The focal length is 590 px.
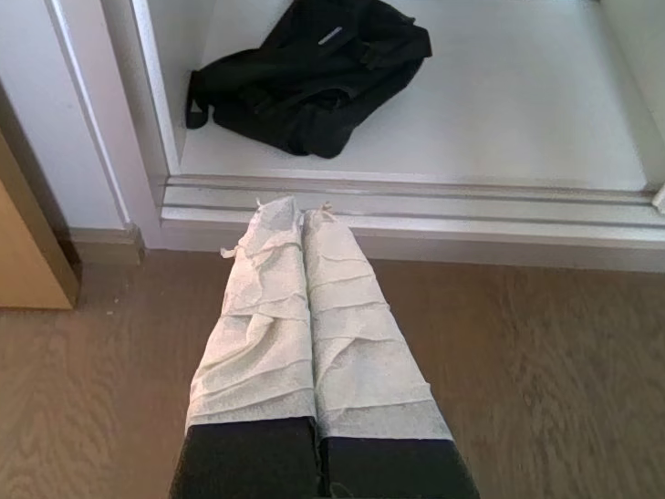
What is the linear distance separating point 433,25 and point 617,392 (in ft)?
2.38

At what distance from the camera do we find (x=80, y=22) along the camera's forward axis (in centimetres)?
57.6

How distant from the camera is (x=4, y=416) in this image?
2.434 feet

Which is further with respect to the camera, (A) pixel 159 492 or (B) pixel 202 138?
(B) pixel 202 138

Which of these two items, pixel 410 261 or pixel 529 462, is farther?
pixel 410 261

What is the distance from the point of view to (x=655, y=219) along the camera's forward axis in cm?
93.6

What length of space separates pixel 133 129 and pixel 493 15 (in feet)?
2.63

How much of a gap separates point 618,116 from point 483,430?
0.59 m

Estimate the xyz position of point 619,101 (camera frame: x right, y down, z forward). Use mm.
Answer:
(479, -251, 1082)

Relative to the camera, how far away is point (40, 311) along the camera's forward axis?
83.1cm

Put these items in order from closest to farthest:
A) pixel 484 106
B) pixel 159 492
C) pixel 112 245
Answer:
1. pixel 159 492
2. pixel 112 245
3. pixel 484 106

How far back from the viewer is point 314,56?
3.057 feet

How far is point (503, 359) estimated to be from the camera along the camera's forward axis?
0.87 metres

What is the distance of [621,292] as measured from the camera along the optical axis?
3.103 feet

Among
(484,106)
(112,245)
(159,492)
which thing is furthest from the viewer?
(484,106)

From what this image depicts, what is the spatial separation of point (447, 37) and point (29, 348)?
3.007 ft

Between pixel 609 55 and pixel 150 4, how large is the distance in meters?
0.85

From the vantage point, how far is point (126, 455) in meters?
0.73

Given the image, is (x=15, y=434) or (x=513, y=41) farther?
(x=513, y=41)

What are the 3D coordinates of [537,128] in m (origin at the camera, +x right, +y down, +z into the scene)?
(0.330, -0.199, 1.030)

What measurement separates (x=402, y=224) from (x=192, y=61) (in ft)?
1.51

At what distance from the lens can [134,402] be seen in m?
0.77

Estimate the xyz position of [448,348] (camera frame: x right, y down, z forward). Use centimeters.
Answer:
(15.8, 14.0, 86.7)
